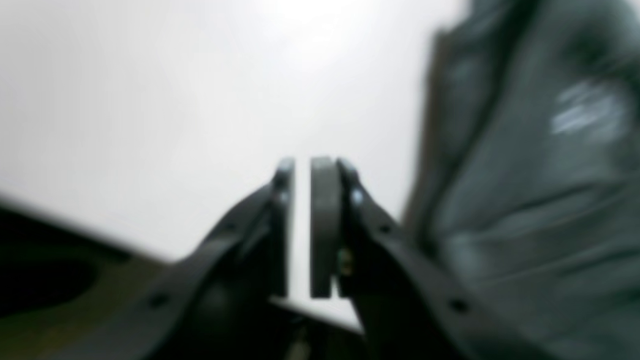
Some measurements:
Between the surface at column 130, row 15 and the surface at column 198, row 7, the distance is 29 mm.
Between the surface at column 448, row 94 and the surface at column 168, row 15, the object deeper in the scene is the surface at column 448, row 94.
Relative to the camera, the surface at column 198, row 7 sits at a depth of 148 mm.
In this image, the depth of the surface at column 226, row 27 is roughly 151 mm.
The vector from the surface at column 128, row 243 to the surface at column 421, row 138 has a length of 149 mm.
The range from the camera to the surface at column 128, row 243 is 145 mm.
